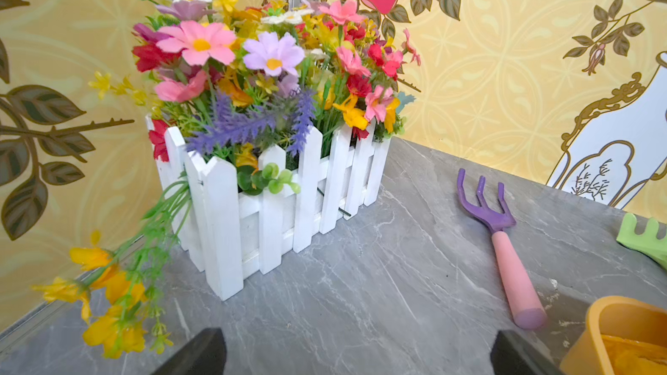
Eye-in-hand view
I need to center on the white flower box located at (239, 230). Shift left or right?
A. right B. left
B
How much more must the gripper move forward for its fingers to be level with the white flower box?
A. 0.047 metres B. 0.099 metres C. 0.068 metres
B
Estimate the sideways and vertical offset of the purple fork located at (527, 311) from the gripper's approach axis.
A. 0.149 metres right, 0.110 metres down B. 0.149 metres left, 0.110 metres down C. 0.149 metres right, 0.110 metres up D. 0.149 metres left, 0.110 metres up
A
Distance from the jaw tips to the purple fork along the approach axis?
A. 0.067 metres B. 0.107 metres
B
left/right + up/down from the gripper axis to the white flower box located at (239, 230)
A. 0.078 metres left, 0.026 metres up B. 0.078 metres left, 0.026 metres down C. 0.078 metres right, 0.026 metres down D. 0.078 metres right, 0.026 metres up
B
